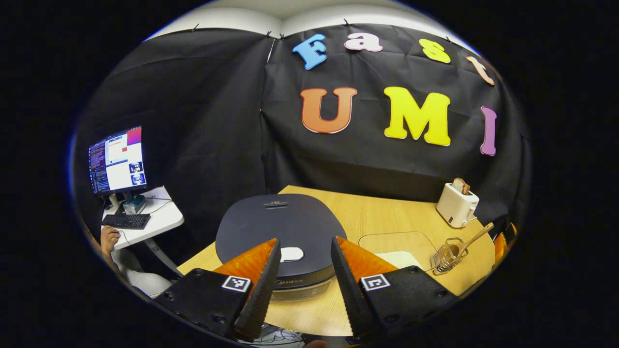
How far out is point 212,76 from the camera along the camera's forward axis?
582 mm

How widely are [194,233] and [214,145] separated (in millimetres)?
700

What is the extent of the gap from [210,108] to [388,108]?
0.928 meters

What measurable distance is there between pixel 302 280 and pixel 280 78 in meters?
1.063

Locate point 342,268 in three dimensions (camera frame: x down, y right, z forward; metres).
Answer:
(0.076, 0.025, 0.090)

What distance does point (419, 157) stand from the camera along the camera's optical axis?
568 millimetres

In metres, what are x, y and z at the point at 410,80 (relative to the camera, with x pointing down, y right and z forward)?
(-0.493, 0.473, 0.456)

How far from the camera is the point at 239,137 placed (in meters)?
0.853

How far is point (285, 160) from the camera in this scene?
36.22 inches

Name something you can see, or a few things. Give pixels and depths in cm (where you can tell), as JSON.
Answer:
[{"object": "toaster", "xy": [456, 206]}, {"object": "white button", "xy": [291, 253]}, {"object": "rice cooker", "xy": [280, 227], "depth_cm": 23.1}]

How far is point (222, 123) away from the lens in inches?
29.84

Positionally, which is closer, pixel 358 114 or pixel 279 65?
pixel 358 114

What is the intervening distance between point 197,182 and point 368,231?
941 mm

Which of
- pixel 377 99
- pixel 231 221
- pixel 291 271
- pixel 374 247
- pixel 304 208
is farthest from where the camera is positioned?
pixel 377 99

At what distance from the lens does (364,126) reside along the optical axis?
0.660 metres

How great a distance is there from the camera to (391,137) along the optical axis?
0.609 meters

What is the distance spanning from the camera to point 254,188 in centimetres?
102.4
